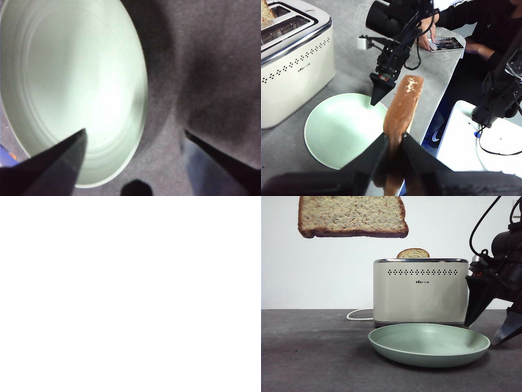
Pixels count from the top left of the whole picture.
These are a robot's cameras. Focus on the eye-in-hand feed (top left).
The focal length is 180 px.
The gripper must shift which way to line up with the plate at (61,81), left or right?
Hmm, left.
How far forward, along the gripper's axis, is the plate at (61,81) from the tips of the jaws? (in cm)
About 7.3 cm along the axis.
